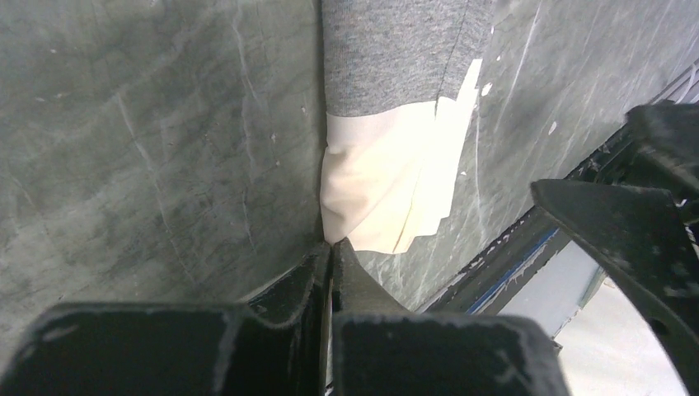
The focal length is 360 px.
What is the distance between the point at (382, 132) and the point at (82, 186), measured point to point (inches)? Roughly is fine. Don't use digits. Four inches.
What is the distance between the point at (665, 273) and the point at (493, 289), measured point to point (inches)? Roughly is fine. Don't use digits. Seven inches.
How far is the point at (82, 186) from where the picture was taken (inches)? Roughly is fine. Don't use digits. Three inches.
Which one's nearer, the point at (83, 172) or the point at (493, 289)? The point at (83, 172).
